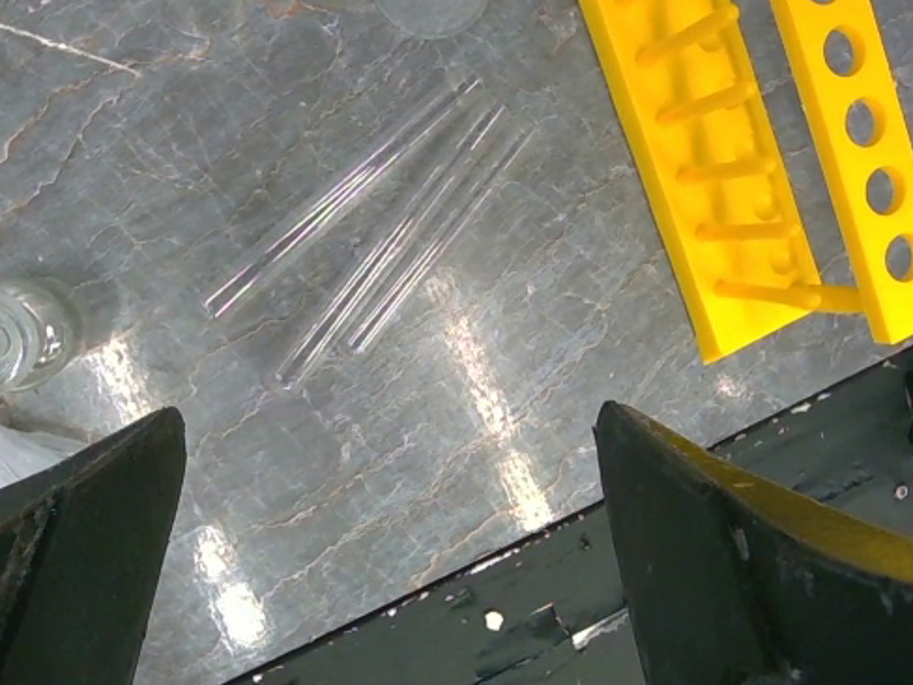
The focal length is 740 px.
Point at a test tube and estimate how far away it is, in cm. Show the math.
Position in the image: (302, 227)
Opposite edges: (208, 310), (472, 75)
Apparent size = √((472 − 208)² + (310 − 75)²) = 353 px
True size ≈ 17.7 cm
Depth = focal length × true size ÷ apparent size = 740 × 17.7 ÷ 353 = 37.1 cm
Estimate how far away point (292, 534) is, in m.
0.37
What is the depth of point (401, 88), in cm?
36.4
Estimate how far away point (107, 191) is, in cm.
34.0
